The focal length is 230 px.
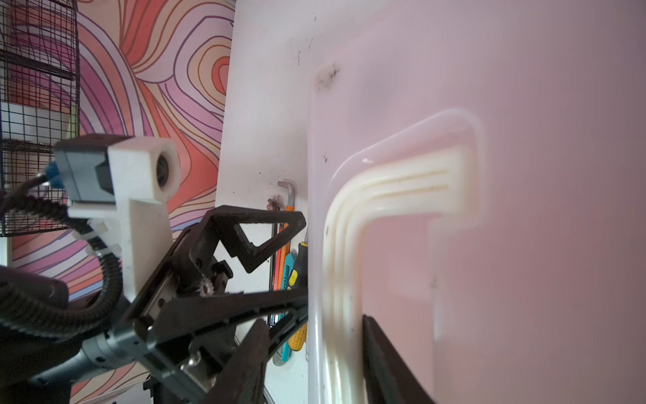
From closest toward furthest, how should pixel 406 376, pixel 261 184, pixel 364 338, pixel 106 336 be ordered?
pixel 406 376 → pixel 364 338 → pixel 106 336 → pixel 261 184

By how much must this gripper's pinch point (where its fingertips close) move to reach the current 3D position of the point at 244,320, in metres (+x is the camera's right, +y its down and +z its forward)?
(-0.033, 0.007, 0.022)

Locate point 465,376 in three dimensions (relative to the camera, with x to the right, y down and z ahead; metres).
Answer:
(0.112, 0.119, 0.163)

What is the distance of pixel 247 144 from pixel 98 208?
362 millimetres

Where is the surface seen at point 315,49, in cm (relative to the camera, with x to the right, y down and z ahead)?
(0.7, -19.6, 31.3)

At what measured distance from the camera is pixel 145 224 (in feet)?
0.448

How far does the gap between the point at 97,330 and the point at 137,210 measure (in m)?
0.085

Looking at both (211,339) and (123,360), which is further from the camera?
(123,360)

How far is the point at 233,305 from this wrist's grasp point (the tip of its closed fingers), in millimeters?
44

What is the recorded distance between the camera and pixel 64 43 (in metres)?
0.422

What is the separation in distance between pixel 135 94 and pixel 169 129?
0.091 metres

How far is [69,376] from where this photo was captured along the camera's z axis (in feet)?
0.491

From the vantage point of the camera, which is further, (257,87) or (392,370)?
(257,87)

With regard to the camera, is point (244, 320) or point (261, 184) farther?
point (261, 184)

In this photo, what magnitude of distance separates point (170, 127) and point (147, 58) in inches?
5.58

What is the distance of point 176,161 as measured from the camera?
145mm

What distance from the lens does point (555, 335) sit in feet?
0.427

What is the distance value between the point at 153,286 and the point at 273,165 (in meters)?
0.271

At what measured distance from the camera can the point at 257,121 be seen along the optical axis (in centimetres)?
43.8

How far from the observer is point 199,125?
60.5 centimetres

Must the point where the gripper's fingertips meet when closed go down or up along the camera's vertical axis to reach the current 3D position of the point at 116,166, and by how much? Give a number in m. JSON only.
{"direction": "up", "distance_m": 0.067}

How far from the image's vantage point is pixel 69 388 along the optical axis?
15.8 centimetres

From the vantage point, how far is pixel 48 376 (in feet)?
0.485

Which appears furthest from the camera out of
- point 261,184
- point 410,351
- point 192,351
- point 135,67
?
point 135,67

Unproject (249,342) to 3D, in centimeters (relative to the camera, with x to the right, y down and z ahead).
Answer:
(-2.1, 4.6, 7.8)

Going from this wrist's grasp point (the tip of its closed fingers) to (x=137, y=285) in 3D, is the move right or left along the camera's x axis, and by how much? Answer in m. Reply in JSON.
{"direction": "left", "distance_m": 0.102}

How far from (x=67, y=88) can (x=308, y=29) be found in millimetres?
474
